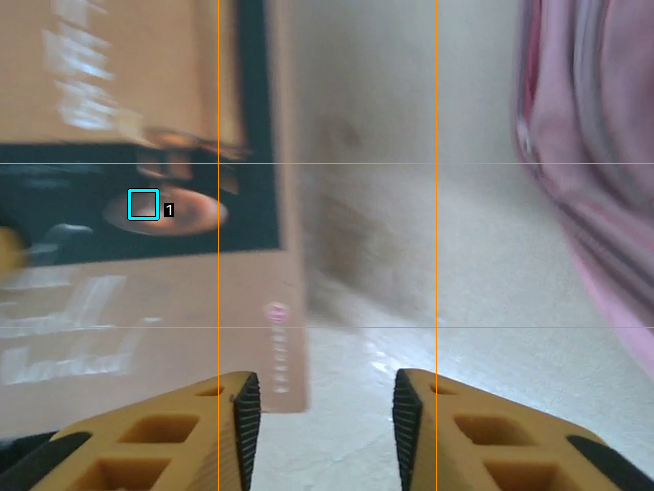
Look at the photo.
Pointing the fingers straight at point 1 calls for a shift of 0.06 m to the left and 0.03 m up.
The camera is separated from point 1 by 0.13 m.
